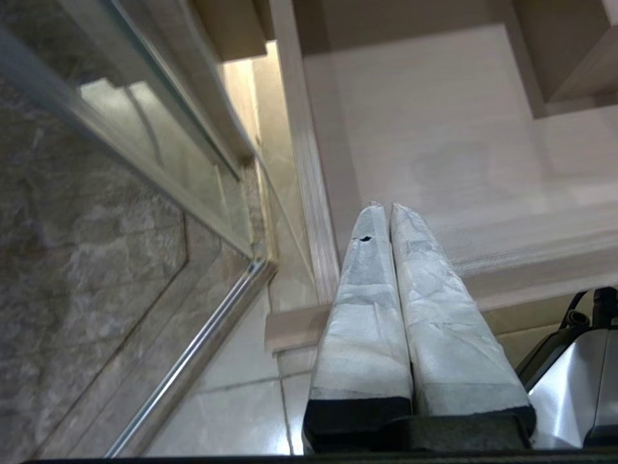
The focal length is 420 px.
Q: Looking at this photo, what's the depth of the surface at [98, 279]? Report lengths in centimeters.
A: 65.2 cm
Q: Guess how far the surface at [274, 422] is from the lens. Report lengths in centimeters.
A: 58.9 cm
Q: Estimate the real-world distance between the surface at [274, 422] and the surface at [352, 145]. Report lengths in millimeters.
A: 403 mm
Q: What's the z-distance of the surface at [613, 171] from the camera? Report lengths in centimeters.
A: 39.5 cm
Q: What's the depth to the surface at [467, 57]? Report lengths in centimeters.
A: 44.0 cm
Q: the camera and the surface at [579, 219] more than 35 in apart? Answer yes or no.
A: no
